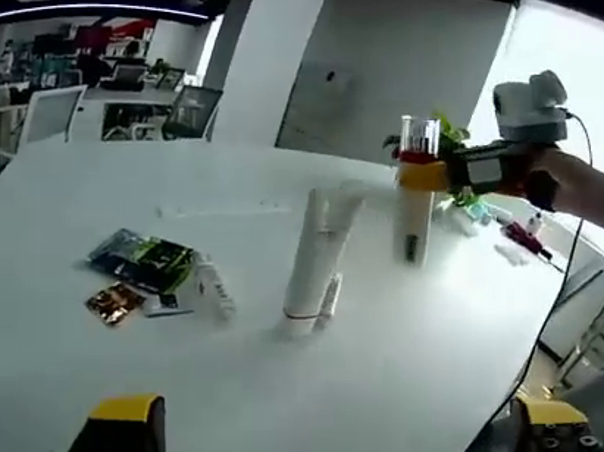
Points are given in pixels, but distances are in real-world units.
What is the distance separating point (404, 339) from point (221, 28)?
339.6cm

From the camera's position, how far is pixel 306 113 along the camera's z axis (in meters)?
3.767

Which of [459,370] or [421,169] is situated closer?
[421,169]

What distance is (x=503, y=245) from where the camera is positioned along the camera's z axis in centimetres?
102.4

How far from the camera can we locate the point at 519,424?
72 millimetres

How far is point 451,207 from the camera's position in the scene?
3.524ft

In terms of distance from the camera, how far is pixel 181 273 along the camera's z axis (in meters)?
0.410

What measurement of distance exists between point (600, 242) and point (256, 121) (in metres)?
3.237

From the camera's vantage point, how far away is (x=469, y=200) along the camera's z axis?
3.389 feet

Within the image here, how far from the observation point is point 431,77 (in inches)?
98.45

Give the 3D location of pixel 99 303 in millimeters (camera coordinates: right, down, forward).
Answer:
(-254, 84, 315)

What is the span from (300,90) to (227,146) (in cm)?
307.9

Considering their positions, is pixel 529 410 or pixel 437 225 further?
pixel 437 225

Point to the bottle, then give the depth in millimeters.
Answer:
(413, 197), 293 millimeters

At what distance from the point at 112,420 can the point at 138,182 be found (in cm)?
68.8

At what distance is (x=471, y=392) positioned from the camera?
324mm

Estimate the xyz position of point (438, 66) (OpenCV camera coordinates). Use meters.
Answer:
(1.209, -1.541, 2.430)

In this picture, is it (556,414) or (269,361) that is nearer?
(556,414)

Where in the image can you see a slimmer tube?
(329,300)

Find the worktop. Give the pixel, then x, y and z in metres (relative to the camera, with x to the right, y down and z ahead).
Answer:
(232, 395), at (-0.072, 0.162, 0.265)

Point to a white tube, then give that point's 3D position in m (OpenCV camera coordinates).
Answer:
(318, 256), at (0.016, 0.031, 0.316)
